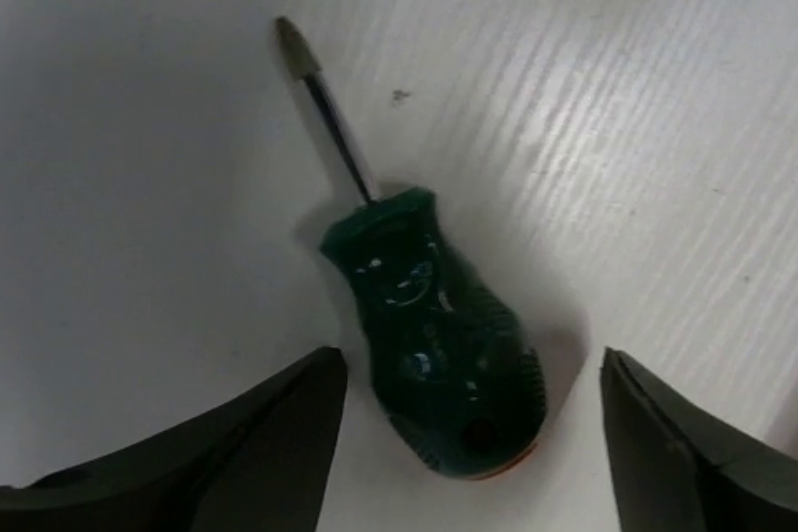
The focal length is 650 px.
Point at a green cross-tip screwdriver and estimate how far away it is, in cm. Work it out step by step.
Pixel: (438, 339)
Opposite edges: (274, 29), (505, 469)
Size in pixels = √((505 - 274)² + (469 - 29)²) = 497 px
Actual size ≈ 9.9 cm
Distance = focal length · actual size / size in pixels = 650 · 9.9 / 497 = 12.9 cm
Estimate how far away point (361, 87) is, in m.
0.133
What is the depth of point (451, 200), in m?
0.144
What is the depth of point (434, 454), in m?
0.132
